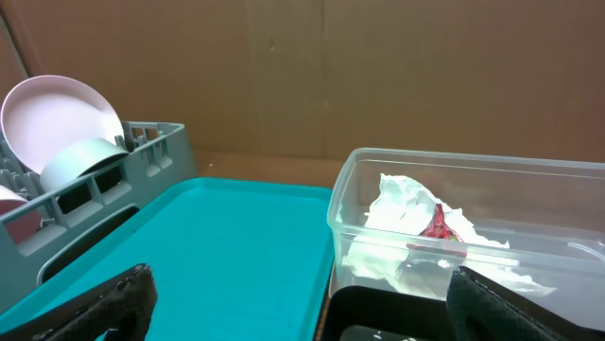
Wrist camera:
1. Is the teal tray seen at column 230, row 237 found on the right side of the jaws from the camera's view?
no
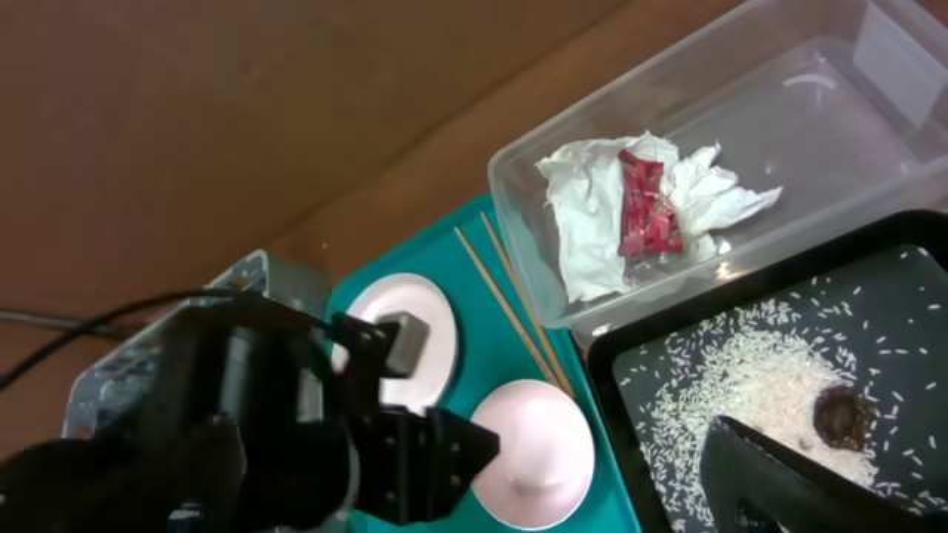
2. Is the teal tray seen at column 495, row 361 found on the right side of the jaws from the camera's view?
yes
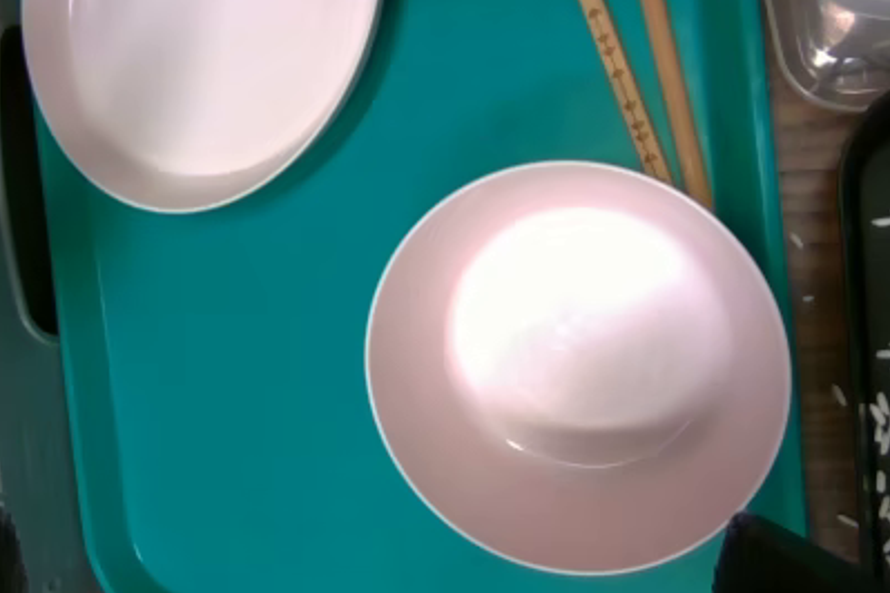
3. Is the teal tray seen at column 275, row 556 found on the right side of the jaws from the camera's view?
no
